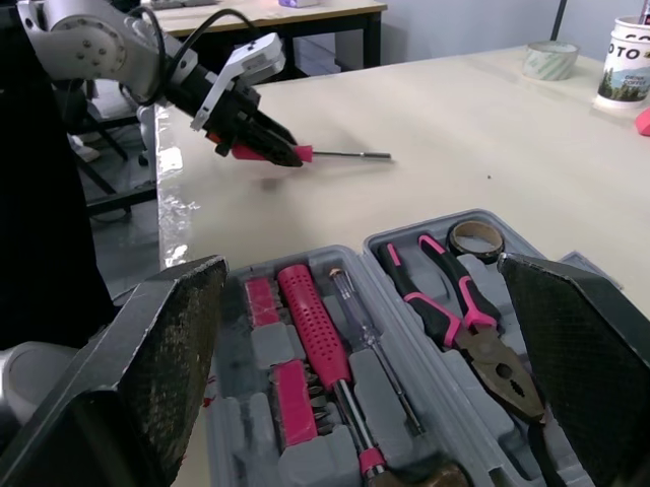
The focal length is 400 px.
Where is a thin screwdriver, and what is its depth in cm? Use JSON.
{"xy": [352, 306], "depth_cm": 26.3}
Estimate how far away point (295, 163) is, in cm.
43.1
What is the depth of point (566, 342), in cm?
7.4
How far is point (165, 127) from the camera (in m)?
0.569
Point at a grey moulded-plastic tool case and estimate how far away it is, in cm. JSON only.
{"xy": [470, 430], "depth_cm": 19.1}
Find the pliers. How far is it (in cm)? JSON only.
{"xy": [472, 334], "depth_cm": 24.2}
